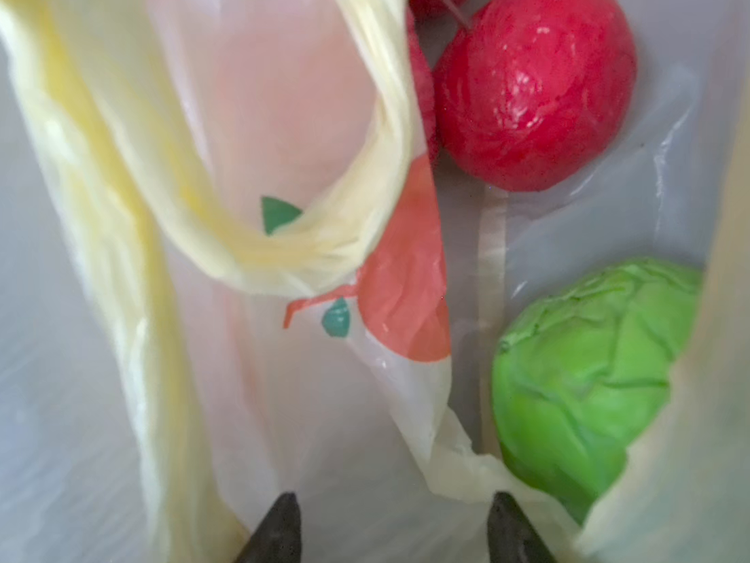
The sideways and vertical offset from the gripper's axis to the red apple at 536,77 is 3.6cm to the right and 7.4cm up.
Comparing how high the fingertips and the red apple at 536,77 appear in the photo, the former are lower.
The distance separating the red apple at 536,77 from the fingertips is 10.7cm.
